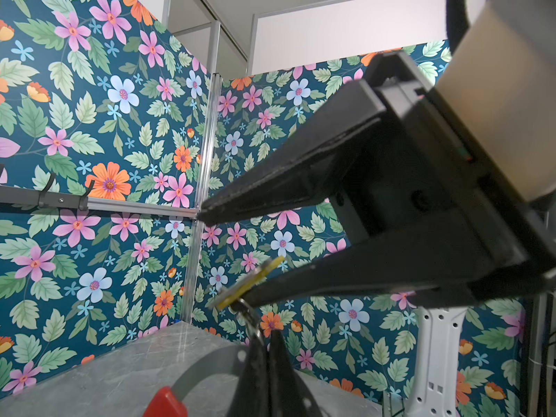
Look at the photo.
### Pixel (x=336, y=45): less than 40 centimeters from camera?
1: No
2: Yes
1

### Estimate depth: pixel (x=139, y=275).
1: 45.5 centimeters
2: 74.5 centimeters
3: 27.8 centimeters
4: 17.0 centimeters
2

### How far off is pixel (x=15, y=189) from whoever took this picture?
1: 20.1 centimeters
2: 43.8 centimeters
3: 95.2 centimeters
2

### Give me the depth of pixel (x=399, y=397).
1: 145.8 centimeters
2: 96.3 centimeters
3: 63.6 centimeters
3

### Kindly provide the distance between pixel (x=115, y=147) and pixel (x=336, y=45).
1: 80.8 centimeters
2: 56.4 centimeters
1

